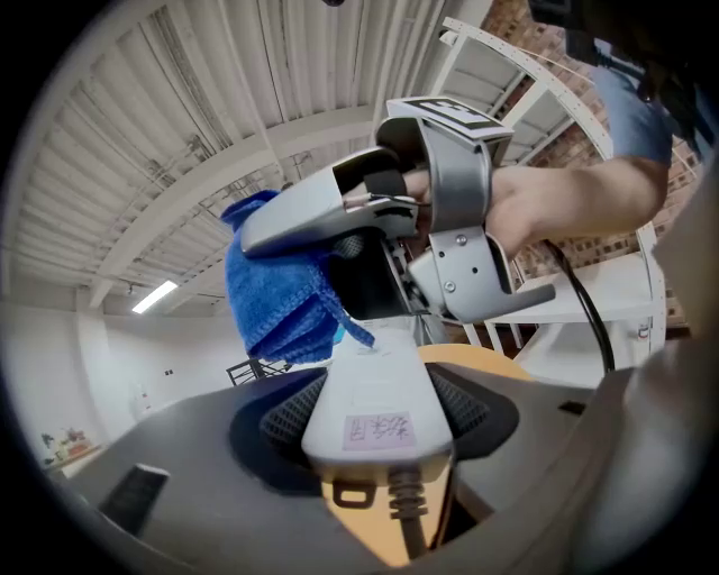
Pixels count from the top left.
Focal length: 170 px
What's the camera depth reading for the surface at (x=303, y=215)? 2.7 inches
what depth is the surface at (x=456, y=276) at 2.7 inches
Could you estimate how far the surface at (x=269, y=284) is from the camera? 3.2 inches
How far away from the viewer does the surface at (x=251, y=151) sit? 42.5 inches
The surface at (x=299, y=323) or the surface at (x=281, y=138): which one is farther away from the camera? the surface at (x=281, y=138)
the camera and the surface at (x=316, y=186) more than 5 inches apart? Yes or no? no
